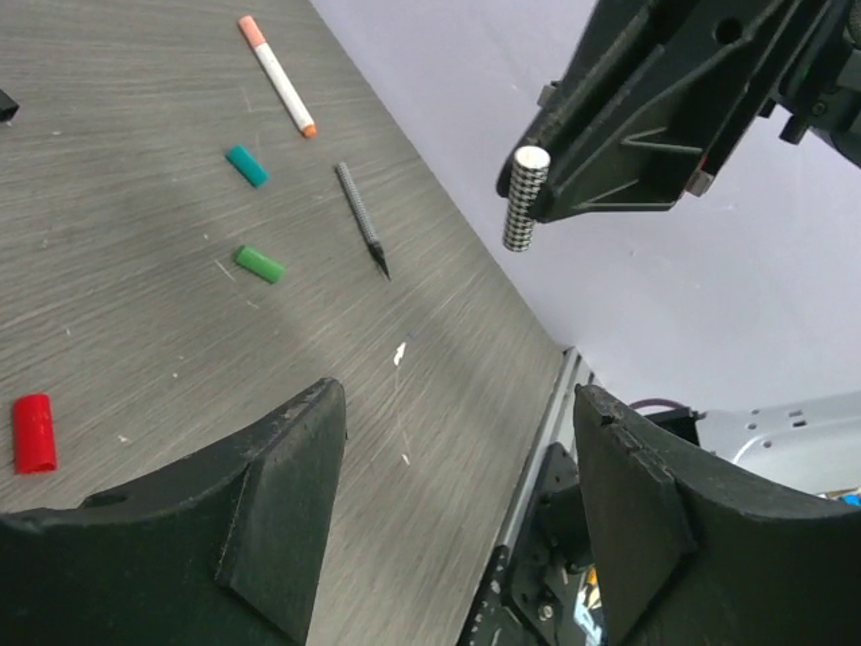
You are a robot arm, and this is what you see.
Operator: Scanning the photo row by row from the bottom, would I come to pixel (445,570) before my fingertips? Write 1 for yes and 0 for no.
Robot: 1.
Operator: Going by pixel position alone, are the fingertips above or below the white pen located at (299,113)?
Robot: Below.
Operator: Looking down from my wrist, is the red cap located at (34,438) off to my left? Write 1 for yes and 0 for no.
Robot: 1
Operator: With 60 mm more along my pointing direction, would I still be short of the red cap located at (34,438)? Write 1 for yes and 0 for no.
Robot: 0
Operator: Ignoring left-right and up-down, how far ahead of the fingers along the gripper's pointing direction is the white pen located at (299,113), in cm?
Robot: 38.0 cm.
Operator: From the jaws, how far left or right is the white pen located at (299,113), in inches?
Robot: Left: 5.6 in.
